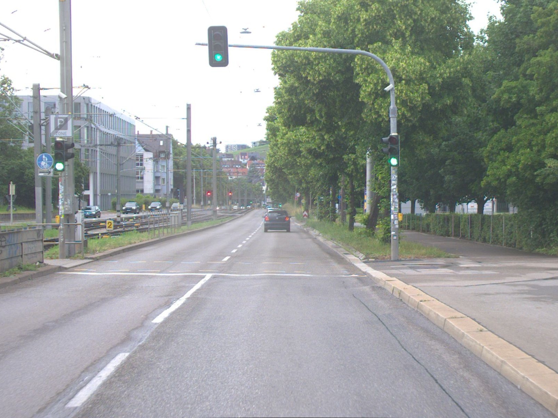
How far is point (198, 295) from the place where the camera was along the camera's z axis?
64.6 feet

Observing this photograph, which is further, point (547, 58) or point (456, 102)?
point (456, 102)

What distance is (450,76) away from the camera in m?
36.0

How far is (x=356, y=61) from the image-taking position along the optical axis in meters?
37.6

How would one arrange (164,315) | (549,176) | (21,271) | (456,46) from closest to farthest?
(164,315) → (21,271) → (549,176) → (456,46)

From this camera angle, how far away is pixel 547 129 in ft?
106

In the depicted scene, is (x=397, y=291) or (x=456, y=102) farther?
(x=456, y=102)

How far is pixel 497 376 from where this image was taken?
33.2 feet

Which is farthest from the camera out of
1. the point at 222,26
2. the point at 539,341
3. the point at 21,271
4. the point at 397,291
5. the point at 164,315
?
the point at 222,26

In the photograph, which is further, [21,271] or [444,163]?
[444,163]

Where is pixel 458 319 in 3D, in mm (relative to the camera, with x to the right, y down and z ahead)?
(2049, 1255, 13649)

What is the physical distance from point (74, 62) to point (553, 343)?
2253 cm

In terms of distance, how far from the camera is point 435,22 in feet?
122

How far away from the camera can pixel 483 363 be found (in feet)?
36.0

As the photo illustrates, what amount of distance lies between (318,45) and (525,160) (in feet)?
25.1

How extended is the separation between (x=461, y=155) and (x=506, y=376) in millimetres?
41079

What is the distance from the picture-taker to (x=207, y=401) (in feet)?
29.7

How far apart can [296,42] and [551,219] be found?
31.4 ft

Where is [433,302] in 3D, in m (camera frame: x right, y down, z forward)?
(2.10, 1.26, 16.20)

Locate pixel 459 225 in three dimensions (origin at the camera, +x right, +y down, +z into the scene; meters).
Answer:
(9.19, 0.81, 60.70)

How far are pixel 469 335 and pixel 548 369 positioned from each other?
8.76ft

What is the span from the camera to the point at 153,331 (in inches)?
531

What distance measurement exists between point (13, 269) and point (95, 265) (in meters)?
5.91
